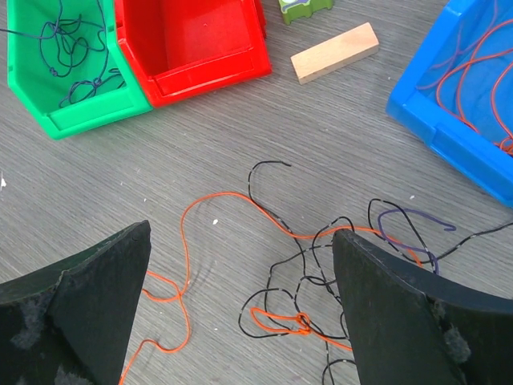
If the wooden block located at (349, 47) were removed, would the number of items to the left of the gripper, from the camera's view, go down?
(1) no
(2) yes
(1) no
If someone blew on the wooden block located at (349, 47) from the side facing away from the middle of the photo, which way would it drift in the image, right or left?
(1) right
(2) left
(2) left
